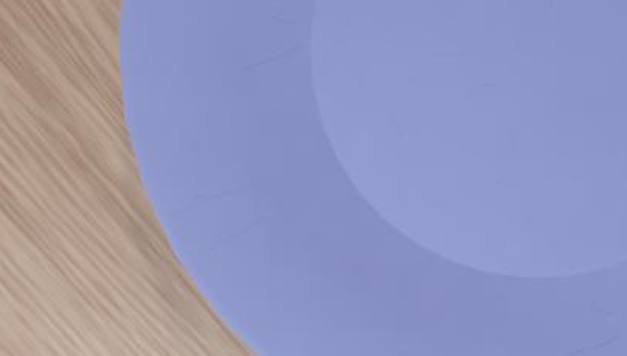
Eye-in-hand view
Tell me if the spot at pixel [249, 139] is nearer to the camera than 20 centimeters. No.
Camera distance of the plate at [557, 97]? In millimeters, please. About 310 millimeters.
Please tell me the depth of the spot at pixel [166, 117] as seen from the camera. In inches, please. About 11.8 inches.
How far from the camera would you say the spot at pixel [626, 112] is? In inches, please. About 12.2 inches.
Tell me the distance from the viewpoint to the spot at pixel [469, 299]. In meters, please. About 0.324 meters.
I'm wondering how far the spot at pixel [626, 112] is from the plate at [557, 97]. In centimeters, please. About 1.9 centimeters.
